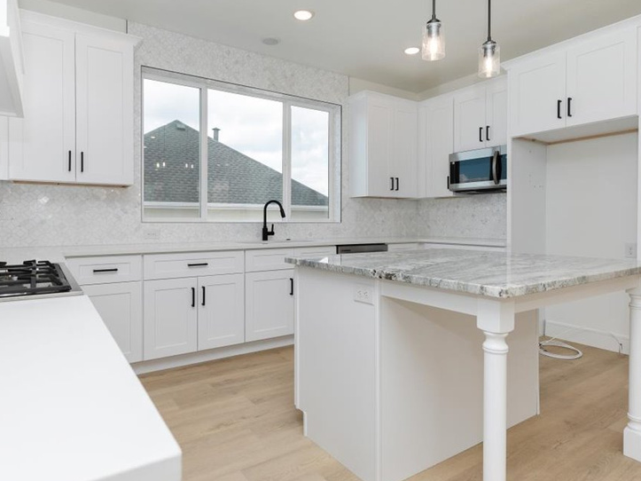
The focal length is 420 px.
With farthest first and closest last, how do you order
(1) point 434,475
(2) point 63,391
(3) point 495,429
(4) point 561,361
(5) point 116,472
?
1. (4) point 561,361
2. (1) point 434,475
3. (3) point 495,429
4. (2) point 63,391
5. (5) point 116,472

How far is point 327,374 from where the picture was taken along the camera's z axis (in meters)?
2.06

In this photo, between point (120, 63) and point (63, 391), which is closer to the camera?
point (63, 391)

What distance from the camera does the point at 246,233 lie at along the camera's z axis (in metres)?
4.12

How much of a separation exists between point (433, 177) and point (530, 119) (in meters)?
1.41

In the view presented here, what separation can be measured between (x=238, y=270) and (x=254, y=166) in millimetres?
1272

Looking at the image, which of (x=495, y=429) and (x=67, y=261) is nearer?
(x=495, y=429)

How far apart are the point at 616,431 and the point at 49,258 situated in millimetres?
3169

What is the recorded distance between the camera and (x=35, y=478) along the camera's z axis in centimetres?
38

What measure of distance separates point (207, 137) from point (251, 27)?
3.42 feet

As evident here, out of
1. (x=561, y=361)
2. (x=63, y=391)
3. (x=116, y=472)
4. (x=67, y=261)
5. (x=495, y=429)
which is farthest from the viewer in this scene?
(x=561, y=361)

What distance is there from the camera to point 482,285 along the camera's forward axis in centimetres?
135

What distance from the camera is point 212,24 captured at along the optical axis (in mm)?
3452

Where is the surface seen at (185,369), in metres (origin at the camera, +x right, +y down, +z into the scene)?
(-1.02, 0.97, 3.22)

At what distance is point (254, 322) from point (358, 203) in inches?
79.3

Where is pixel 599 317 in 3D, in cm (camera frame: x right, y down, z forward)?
(242, 66, 375)

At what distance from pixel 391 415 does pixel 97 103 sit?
9.51 ft

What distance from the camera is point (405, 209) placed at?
5337 mm

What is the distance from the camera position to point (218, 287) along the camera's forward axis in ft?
11.0

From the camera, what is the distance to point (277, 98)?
434cm

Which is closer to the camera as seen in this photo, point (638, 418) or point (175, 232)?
point (638, 418)

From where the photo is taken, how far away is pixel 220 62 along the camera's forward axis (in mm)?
3871

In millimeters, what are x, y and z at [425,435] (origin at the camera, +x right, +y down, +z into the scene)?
(461, 860, 1923)
